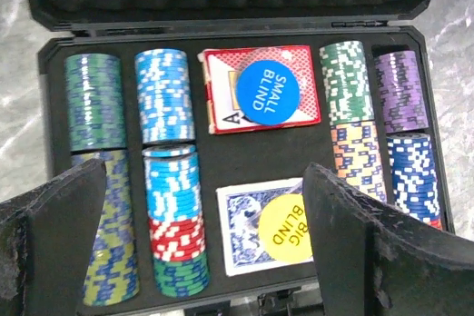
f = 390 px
Give me the width of the blue disc at (266, 86), please. [meters]
=> 0.048
distance from camera to the blue disc at (266, 86) (meters)?
=> 0.295
